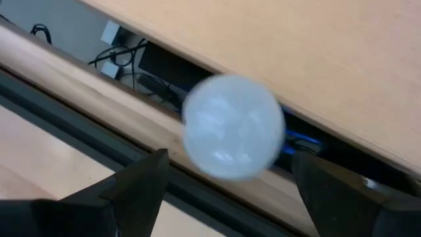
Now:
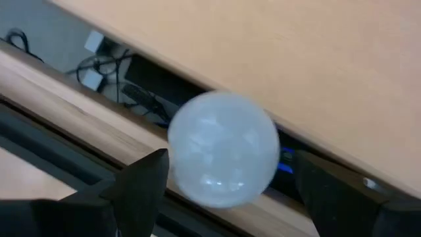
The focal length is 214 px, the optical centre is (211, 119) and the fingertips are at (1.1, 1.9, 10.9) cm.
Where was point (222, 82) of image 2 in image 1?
[229, 67]
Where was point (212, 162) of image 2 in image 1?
[220, 139]
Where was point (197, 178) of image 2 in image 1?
[206, 153]
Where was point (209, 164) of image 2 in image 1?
[217, 140]
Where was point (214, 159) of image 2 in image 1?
[221, 136]
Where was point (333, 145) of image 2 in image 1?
[337, 125]
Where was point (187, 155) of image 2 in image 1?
[199, 132]
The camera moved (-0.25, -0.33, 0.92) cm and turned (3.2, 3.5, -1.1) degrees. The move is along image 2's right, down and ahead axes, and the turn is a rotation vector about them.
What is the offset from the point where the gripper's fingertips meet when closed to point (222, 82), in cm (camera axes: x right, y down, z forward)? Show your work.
Same point in image 1: (229, 67)
Lens distortion: small
Corrected for the turn = (229, 67) rotated by (-3.2, -3.5, 1.1) degrees = (217, 80)
Parallax in x = 217 - 222 = -5 px, too small to triangulate
Depth ~ 11.5 cm
Right of the camera = (x - centre x) * depth / focal length = (222 - 211) * 11.5 / 214 = 0.6 cm
Down from the camera = (y - centre y) * depth / focal length = (82 - 119) * 11.5 / 214 = -2.0 cm
From the fingertips = (right, down, depth) - fingertips = (0.6, -2.0, 11.5) - (1.1, 1.9, 10.9) = (-0.5, -3.9, 0.6) cm
Between the fingers? no
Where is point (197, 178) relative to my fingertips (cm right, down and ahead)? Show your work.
Same point in image 1: (206, 153)
Lens distortion: small, but there's too little parallax to triangulate reliably
Depth ~ 10.8 cm
Right of the camera = (x - centre x) * depth / focal length = (197 - 211) * 10.8 / 214 = -0.7 cm
Down from the camera = (y - centre y) * depth / focal length = (178 - 119) * 10.8 / 214 = 3.0 cm
From the fingertips = (right, down, depth) - fingertips = (-0.7, 3.0, 10.8) - (1.1, 1.9, 10.9) = (-1.8, 1.1, -0.1) cm
Between the fingers? maybe
